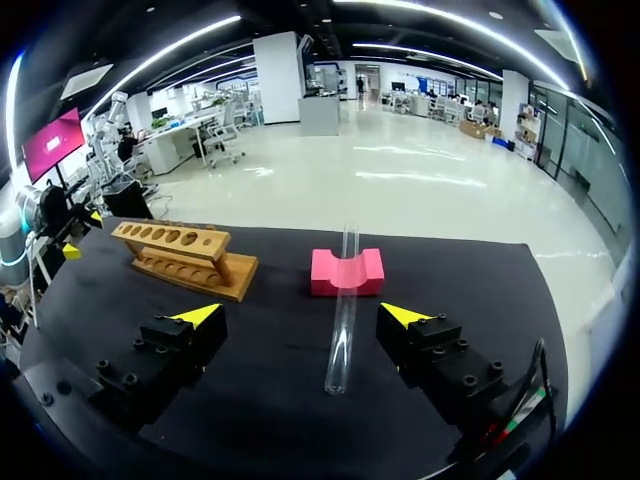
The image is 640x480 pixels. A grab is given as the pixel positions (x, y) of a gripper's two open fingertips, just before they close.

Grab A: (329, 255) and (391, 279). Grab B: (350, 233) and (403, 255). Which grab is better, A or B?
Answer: A

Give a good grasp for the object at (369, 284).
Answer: [[308, 299], [384, 287]]

